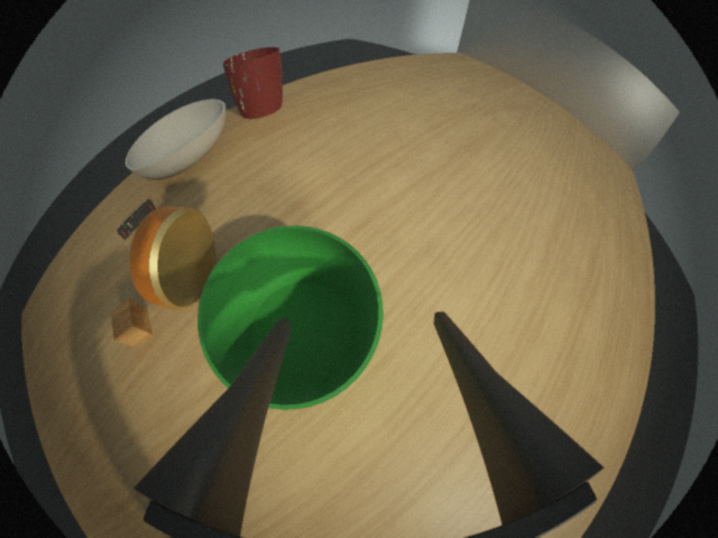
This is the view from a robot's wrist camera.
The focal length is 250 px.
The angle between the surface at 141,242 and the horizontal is 14°.
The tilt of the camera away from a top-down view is 27°.
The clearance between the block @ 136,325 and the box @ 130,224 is 12.3 cm.
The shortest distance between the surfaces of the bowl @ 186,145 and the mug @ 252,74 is 2.7 cm.
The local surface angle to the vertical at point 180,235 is 0°.
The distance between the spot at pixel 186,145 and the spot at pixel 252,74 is 15.0 cm.
